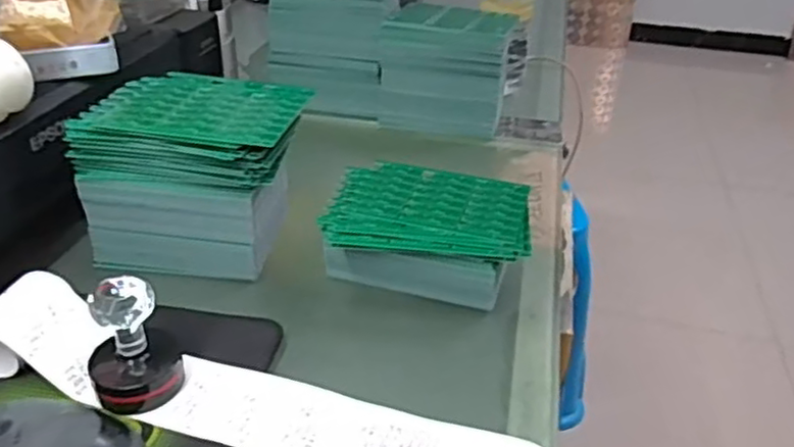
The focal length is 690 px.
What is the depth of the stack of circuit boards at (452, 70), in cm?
75.8
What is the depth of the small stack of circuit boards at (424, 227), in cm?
53.4
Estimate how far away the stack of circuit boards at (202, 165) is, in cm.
53.7
